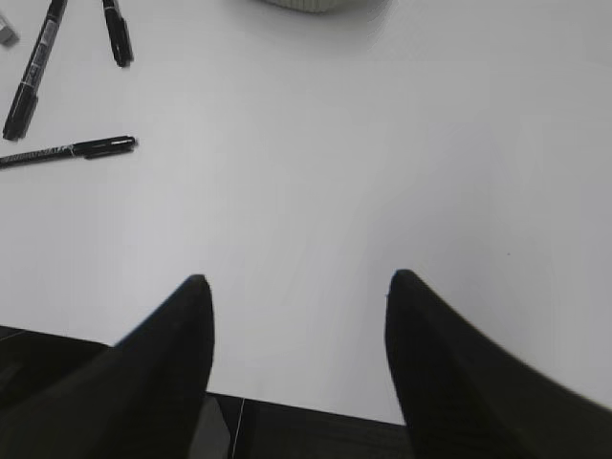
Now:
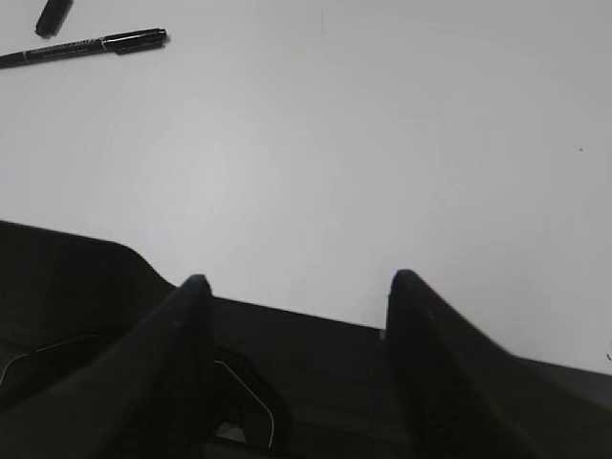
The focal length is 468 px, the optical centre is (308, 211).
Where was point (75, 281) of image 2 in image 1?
[67, 370]
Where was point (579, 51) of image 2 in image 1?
[513, 159]
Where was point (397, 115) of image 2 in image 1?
[349, 222]
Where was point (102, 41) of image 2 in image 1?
[71, 150]
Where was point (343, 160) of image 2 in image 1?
[301, 265]
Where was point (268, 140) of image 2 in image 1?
[233, 246]
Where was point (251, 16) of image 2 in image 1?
[214, 119]
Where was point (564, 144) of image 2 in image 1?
[490, 251]
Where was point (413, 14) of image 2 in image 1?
[367, 119]
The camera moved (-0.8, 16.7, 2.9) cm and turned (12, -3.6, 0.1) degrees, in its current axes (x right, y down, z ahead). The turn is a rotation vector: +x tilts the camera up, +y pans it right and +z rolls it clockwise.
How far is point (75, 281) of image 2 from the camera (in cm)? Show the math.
Same point in image 1: (67, 370)
Lens distortion: small
Corrected for the turn = (67, 370) rotated by (-12, 3.6, -0.1) degrees = (82, 483)
Shift in y = 483 - 281 = 202 px
Pixels from centre = 483 - 211 = 272 px
Depth = (focal length * move down - pixels from centre * move ahead) / shift = (468 * 16.7 - 272 * 2.9) / 202 = (7815.6 - 788.8) / 202 = 7026.8 / 202 = 34.8 cm
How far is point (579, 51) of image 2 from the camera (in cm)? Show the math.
Same point in image 1: (513, 159)
Lens distortion: small
Corrected for the turn = (513, 159) rotated by (-12, 3.6, -0.1) degrees = (549, 257)
Shift in y = 257 - 51 = 206 px
Pixels from centre = 257 - 211 = 46 px
Depth = (focal length * move down - pixels from centre * move ahead) / shift = (468 * 16.7 - 46 * 2.9) / 206 = (7815.6 - 133.4) / 206 = 7682.2 / 206 = 37.3 cm
